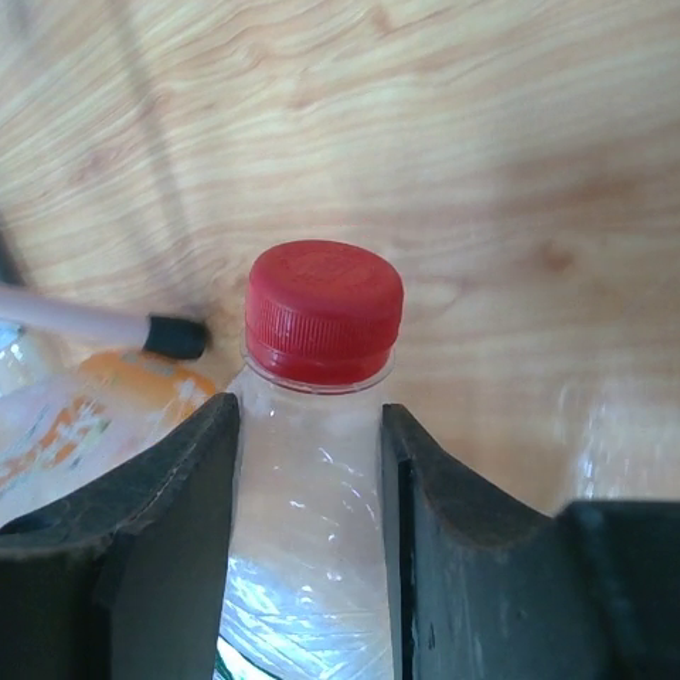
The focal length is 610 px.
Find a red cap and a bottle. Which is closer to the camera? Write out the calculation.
Red cap: at (325, 289), depth ≈ 11.4 cm
Bottle: at (303, 626), depth ≈ 14.5 cm
Compare the depths: 11.4 < 14.5
Closer: red cap
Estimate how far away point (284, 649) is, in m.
0.151
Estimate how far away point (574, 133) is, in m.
0.148
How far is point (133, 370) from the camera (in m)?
0.266
